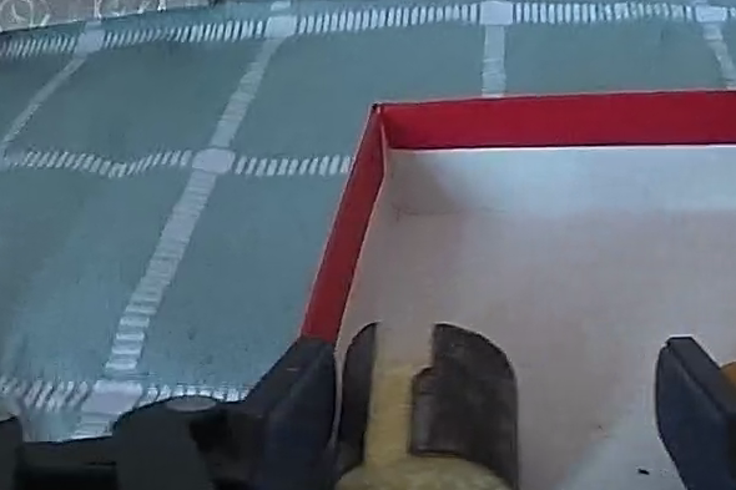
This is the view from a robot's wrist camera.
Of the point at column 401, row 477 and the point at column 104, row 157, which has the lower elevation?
the point at column 104, row 157
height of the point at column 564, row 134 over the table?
approx. 0.9 inches
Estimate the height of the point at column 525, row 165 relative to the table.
approx. 0.6 inches
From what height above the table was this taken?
approx. 6.0 inches
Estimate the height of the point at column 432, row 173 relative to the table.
approx. 0.6 inches
